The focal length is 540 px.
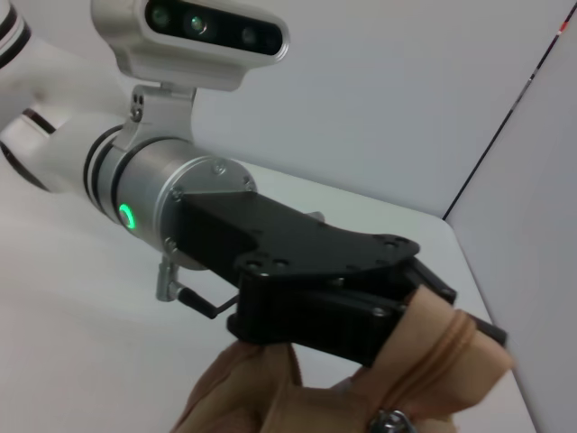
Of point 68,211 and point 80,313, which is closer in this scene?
point 80,313

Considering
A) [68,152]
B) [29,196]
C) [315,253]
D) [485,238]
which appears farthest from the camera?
[485,238]

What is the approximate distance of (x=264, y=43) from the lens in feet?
0.958

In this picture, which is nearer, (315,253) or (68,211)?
(315,253)

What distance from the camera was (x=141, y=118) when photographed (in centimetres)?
27.6

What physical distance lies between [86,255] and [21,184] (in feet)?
0.397

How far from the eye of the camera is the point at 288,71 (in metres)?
0.697

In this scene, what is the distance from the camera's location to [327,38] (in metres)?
0.672

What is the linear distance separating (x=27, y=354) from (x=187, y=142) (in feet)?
0.830

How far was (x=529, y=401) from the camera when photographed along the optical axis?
57.5 cm

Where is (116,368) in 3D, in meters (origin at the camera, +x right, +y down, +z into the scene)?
(-0.144, 0.122, 0.445)

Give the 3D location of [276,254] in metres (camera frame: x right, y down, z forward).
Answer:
(-0.006, 0.012, 0.178)

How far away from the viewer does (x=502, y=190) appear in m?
0.709

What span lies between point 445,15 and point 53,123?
48.4 cm

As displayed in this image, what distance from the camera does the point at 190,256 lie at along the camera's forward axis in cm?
23.5

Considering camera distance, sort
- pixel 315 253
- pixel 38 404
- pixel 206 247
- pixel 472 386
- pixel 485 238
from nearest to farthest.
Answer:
pixel 472 386, pixel 315 253, pixel 206 247, pixel 38 404, pixel 485 238

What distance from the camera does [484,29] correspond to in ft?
2.188

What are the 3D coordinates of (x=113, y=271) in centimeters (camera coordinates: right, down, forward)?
(-17.3, 5.2, 52.4)

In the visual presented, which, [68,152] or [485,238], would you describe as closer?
[68,152]

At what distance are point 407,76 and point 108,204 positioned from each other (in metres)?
0.517

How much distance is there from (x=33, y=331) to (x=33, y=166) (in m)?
0.159

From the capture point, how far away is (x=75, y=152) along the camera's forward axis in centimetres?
31.1

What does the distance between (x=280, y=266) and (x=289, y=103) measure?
1.899 feet
